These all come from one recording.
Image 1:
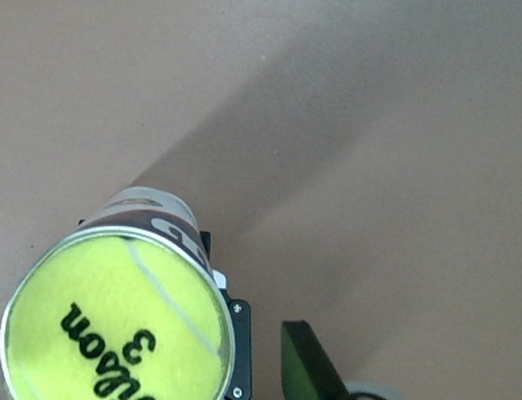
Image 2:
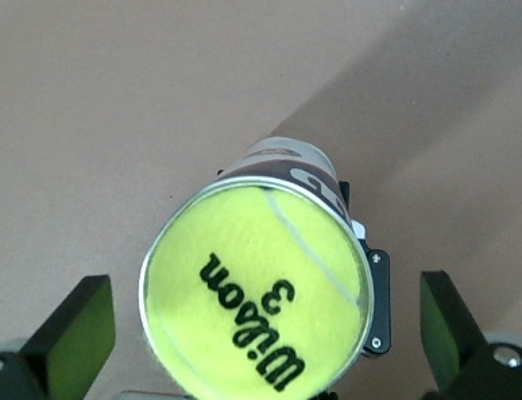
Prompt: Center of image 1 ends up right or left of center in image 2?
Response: right

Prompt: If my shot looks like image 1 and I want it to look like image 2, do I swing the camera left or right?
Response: left

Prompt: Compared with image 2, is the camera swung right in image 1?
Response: yes

